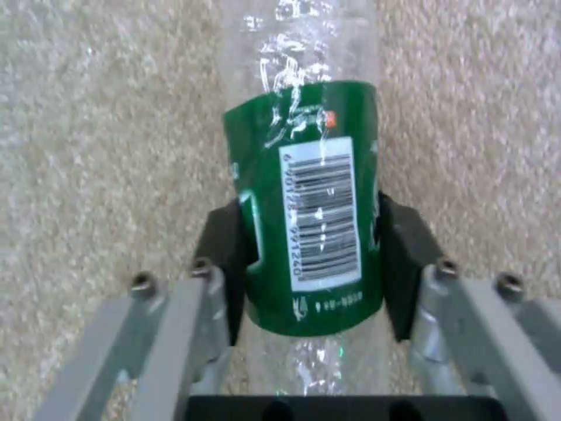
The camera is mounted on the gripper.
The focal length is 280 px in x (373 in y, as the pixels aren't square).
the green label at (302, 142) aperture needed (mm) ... 48
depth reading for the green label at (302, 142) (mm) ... 90
